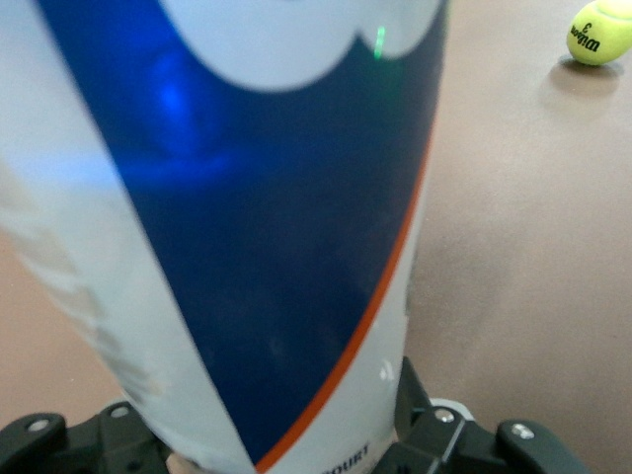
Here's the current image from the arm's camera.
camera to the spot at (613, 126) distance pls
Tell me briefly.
The distance between the lens and the spot at (613, 126) is 35 cm.

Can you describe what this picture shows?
A large white and dark blue container with an orange stripe is close to the camera between black gripper parts, and a tennis ball sits on a plain brownish surface behind it.

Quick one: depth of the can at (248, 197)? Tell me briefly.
In camera coordinates, the can at (248, 197) has a depth of 6 cm.

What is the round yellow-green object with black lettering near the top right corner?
It is a tennis ball.

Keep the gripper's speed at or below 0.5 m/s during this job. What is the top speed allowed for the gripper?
0.5 m/s

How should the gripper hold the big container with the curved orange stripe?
Around its sides, without squeezing too hard.

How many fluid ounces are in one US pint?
16 fluid ounces

